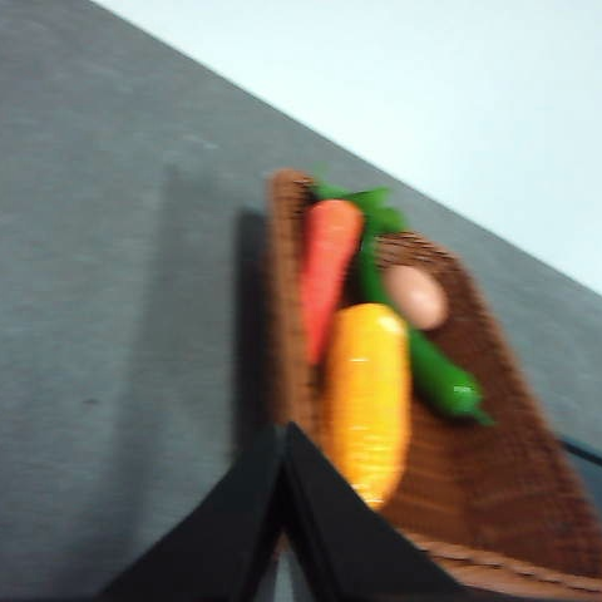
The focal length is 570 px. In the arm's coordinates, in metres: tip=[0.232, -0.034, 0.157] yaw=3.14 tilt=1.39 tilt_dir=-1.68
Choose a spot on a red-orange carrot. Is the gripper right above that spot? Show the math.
Red-orange carrot: pixel (332, 220)
Going straight down, the gripper lands: below the picture
Gap right in the picture ≈ 0.068 m
Gap up in the picture ≈ 0.277 m
Picture right, in the arm's axes = (cos(yaw), sin(yaw)) = (cos(3.14), sin(3.14)) = (-1.000, 0.002)
Picture up, in the arm's axes = (-sin(yaw), cos(yaw)) = (-0.002, -1.000)
Move = gap right × picture right + gap up × picture up = 0.068 × (-1.000, 0.002) + 0.277 × (-0.002, -1.000) = (-0.069, -0.277) m
Goal = tip + move = (0.232, -0.034) + (-0.069, -0.277) = (0.163, -0.311) m
Length of the move = √((-0.069)² + (-0.277)²) = 0.285 m
Lined up (within 0.02 m)? 0.285 ≥ 0.02, so no
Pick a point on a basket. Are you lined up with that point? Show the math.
Basket: pixel (492, 501)
Going straight down, the gripper lands: below the picture
Gap right in the picture ≈ 0.205 m
Gap up in the picture ≈ 0.135 m
Picture right, in the arm's axes = (cos(yaw), sin(yaw)) = (cos(3.14), sin(3.14)) = (-1.000, 0.002)
Picture up, in the arm's axes = (-sin(yaw), cos(yaw)) = (-0.002, -1.000)
Move = gap right × picture right + gap up × picture up = 0.205 × (-1.000, 0.002) + 0.135 × (-0.002, -1.000) = (-0.205, -0.135) m
Goal = tip + move = (0.232, -0.034) + (-0.205, -0.135) = (0.027, -0.169) m
Length of the move = √((-0.205)² + (-0.135)²) = 0.245 m
Lined up (within 0.02 m)? 0.245 ≥ 0.02, so no
